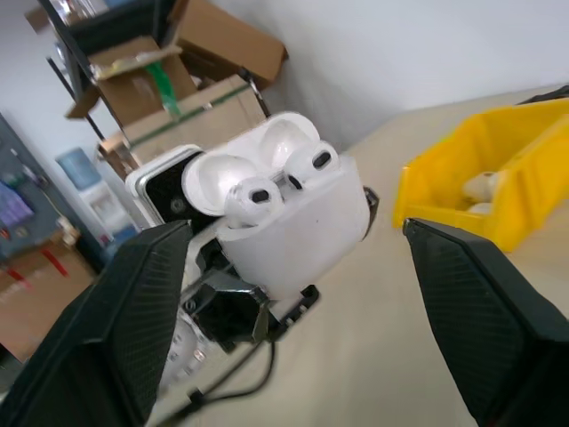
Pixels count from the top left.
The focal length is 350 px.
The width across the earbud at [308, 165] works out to 1.4 centimetres.
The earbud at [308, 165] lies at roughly 12.4 centimetres from the camera.
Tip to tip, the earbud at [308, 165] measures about 2.0 centimetres.
